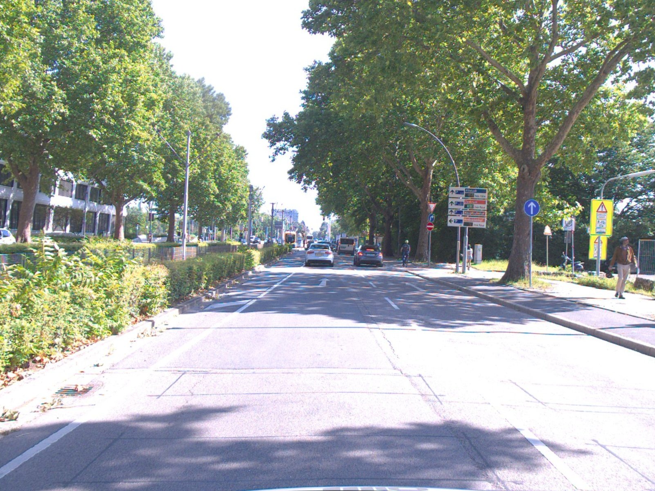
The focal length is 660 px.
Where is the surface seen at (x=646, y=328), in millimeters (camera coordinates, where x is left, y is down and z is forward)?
(-6778, 1677, 13925)

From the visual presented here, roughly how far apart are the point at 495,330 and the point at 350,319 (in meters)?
3.03

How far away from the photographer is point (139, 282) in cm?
1158

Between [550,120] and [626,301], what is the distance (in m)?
10.9

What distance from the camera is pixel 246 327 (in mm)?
12604

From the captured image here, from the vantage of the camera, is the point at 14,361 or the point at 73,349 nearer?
the point at 14,361

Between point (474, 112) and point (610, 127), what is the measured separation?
8182mm

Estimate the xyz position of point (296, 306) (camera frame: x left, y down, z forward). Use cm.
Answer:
(79, 148, 1687)

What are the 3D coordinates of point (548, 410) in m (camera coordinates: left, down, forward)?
(-2.26, 1.60, 6.70)

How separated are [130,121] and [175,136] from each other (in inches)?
951

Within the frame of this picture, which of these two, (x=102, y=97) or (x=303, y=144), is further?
(x=303, y=144)

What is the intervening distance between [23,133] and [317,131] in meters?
20.0

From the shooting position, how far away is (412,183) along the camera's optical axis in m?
61.0

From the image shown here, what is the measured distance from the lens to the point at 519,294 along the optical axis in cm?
2296

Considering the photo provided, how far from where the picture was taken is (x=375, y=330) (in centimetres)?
1245

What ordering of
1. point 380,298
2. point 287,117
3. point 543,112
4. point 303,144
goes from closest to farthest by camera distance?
point 380,298 → point 543,112 → point 303,144 → point 287,117

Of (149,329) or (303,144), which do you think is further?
(303,144)

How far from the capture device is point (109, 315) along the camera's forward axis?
390 inches

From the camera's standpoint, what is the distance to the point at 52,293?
7.34m

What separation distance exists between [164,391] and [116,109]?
4374cm

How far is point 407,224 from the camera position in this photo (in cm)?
7284

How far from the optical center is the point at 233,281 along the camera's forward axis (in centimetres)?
2559

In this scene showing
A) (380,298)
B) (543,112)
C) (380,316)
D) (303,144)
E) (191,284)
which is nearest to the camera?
(380,316)
